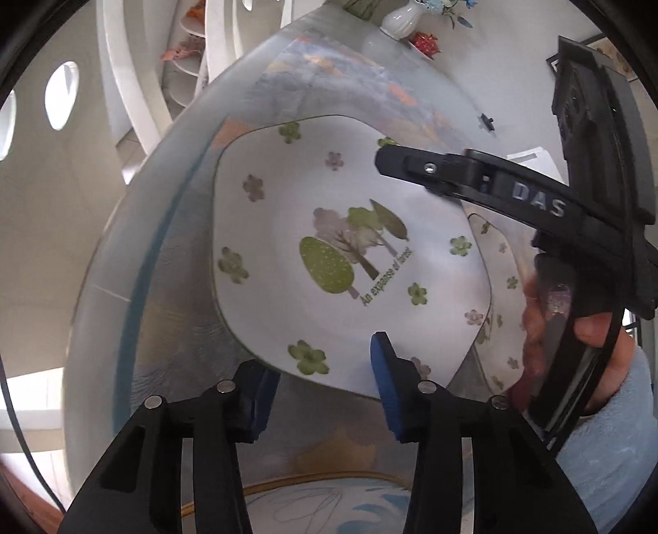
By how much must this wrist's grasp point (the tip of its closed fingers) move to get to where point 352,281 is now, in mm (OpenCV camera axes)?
(15, -30, 18)

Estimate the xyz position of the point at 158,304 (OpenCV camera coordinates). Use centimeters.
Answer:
(-8.3, 1.5, 10.4)

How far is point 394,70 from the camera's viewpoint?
0.354 meters

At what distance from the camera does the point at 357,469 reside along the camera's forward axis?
0.131m

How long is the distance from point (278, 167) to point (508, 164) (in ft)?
0.410

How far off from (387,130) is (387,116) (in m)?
0.035

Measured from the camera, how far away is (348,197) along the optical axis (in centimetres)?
16.3

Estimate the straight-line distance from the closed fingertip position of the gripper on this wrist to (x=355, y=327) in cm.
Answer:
1.8

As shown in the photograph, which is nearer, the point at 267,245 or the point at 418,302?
the point at 267,245

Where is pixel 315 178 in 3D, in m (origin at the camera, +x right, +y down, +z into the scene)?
(-0.008, -0.062, 0.156)

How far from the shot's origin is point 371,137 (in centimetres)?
16.7

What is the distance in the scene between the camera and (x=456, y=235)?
16.4 cm

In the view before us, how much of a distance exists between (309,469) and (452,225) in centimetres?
18.8

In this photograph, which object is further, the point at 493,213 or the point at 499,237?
the point at 493,213

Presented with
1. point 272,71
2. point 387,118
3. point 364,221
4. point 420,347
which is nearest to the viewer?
point 420,347

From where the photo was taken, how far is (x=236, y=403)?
72 millimetres

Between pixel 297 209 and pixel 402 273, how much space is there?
0.257 feet

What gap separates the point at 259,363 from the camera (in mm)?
92

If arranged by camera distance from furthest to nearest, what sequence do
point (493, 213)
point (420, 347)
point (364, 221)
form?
point (493, 213)
point (364, 221)
point (420, 347)

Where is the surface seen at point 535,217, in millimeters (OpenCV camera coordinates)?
(87, -24, 77)

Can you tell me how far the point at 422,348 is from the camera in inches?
5.39

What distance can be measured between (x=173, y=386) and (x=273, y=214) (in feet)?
0.350

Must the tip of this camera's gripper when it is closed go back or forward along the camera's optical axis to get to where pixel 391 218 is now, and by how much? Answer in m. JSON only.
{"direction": "forward", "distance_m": 0.039}

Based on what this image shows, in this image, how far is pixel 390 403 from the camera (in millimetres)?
79

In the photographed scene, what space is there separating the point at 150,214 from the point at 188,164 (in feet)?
0.132

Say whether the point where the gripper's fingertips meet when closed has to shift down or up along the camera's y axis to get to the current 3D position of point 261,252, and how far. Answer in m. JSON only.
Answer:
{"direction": "up", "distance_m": 0.046}

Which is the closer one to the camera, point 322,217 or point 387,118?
point 322,217
